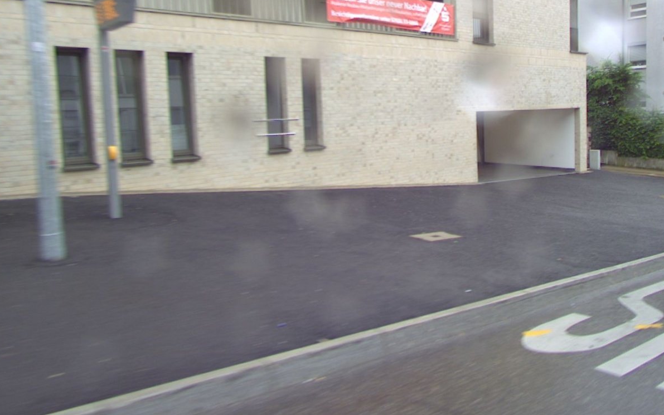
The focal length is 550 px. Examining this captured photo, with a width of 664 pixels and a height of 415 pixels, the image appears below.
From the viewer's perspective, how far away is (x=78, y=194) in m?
10.4

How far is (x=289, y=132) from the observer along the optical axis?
43.2 feet

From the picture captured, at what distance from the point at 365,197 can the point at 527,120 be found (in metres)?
14.4

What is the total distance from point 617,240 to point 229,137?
26.2 ft

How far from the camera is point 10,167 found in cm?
988

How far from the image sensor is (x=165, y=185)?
11535 millimetres

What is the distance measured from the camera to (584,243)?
8.14 metres

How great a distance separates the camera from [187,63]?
1180cm

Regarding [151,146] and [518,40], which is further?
[518,40]

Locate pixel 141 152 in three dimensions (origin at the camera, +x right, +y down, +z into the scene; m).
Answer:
(-3.80, -1.08, 11.43)

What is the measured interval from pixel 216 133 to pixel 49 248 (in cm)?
645

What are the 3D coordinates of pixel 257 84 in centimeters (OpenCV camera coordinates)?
(-168, -269, 1255)

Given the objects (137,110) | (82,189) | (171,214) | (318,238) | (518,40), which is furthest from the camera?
(518,40)

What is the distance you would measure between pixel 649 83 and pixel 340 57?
2226cm

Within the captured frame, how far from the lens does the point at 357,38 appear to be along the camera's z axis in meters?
14.1

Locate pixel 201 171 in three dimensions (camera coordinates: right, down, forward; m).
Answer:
(-2.74, -0.75, 11.97)

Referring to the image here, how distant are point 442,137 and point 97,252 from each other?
475 inches

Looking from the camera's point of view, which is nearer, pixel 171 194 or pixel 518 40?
pixel 171 194

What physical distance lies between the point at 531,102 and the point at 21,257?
56.9ft

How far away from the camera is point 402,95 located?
1537 centimetres

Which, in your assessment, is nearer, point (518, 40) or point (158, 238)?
point (158, 238)

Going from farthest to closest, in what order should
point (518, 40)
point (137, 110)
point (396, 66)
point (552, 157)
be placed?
point (552, 157)
point (518, 40)
point (396, 66)
point (137, 110)

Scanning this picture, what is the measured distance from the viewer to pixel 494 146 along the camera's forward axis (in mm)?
25323
